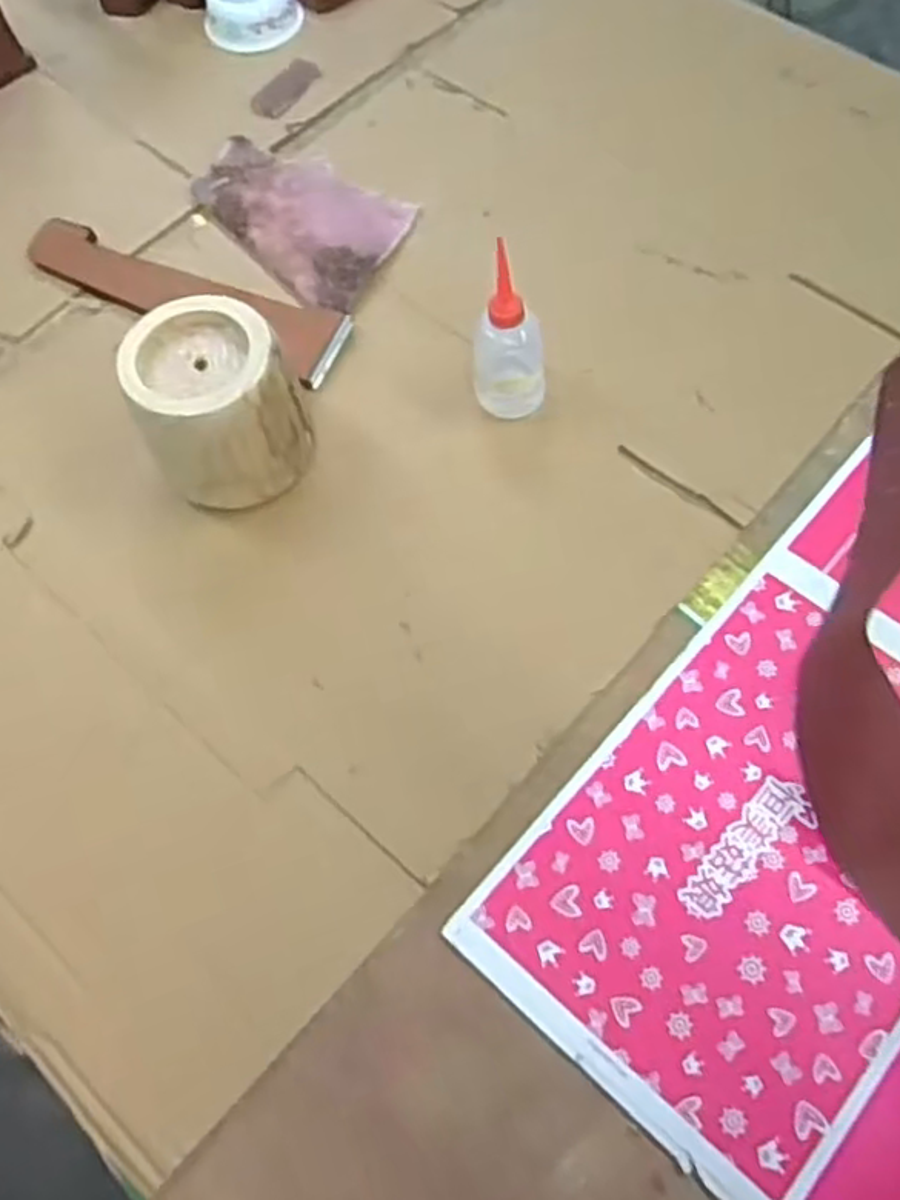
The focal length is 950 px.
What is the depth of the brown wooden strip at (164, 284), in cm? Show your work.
Edges: (26, 249), (339, 356)
Real span ≈ 32.3 cm
Span in pixels = √((339 - 26)² + (356 - 249)²) = 331 px
Distance = focal length × real span / span in pixels = 950 × 32.3 / 331 = 92.7 cm
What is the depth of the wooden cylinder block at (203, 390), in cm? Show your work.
Edges: (167, 302), (267, 504)
Real span ≈ 19.0 cm
Span in pixels = √((267 - 167)² + (504 - 302)²) = 225 px
Distance = focal length × real span / span in pixels = 950 × 19.0 / 225 = 80.2 cm
